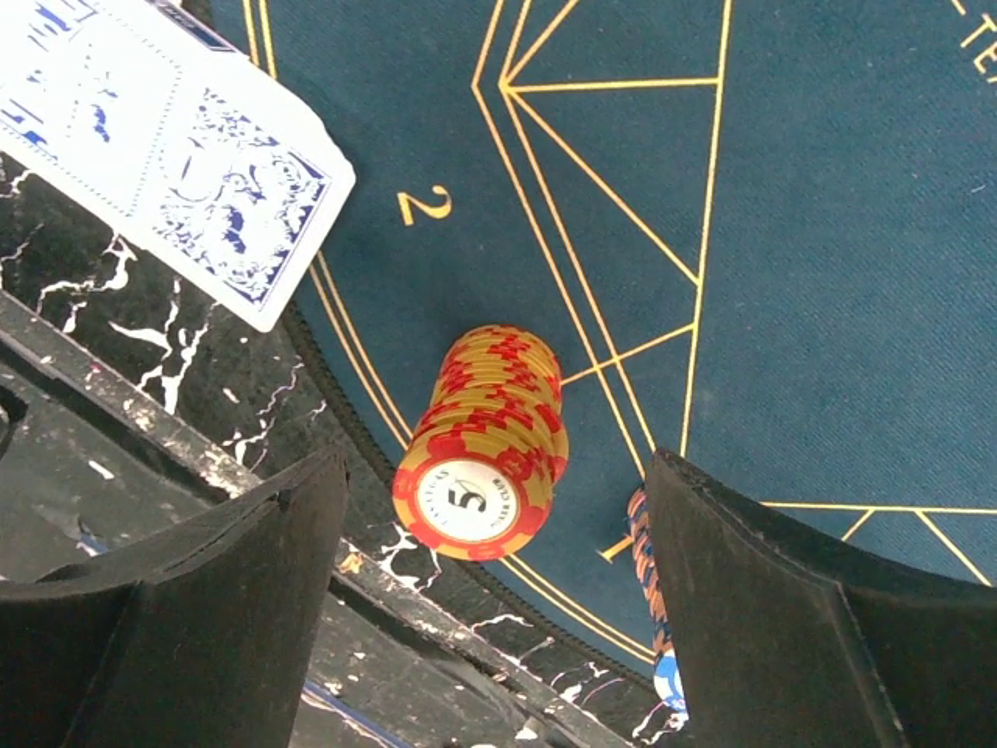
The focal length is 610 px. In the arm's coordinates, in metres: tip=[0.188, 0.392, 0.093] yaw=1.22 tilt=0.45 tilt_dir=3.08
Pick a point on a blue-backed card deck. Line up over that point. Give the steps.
Blue-backed card deck: at (133, 108)
Where the gripper would land: (494, 457)
Offset right in the picture: about -0.110 m
Offset up in the picture: about 0.078 m
Picture right, in the arm's axes = (cos(yaw), sin(yaw)) = (cos(1.22), sin(1.22)) = (0.344, 0.939)
Picture up, in the arm's axes = (-sin(yaw), cos(yaw)) = (-0.939, 0.344)
Move = offset right * picture right + offset up * picture up = -0.110 * (0.344, 0.939) + 0.078 * (-0.939, 0.344) = (-0.111, -0.076) m
Goal = tip + move = (0.188, 0.392) + (-0.111, -0.076) = (0.077, 0.316) m
Distance to move = sqrt((-0.111)^2 + (-0.076)^2) = 0.135 m
Already lined up (within 0.02 m)? 0.135 >= 0.02, so no
